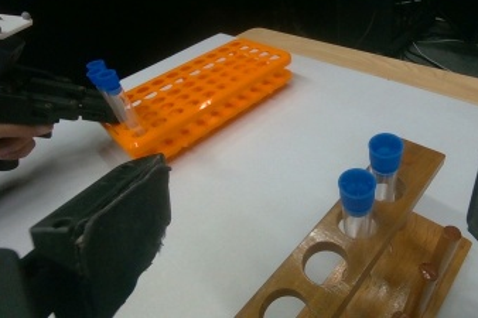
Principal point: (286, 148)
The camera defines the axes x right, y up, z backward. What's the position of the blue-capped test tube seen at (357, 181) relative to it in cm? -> (3.2, -1.5, -13.8)
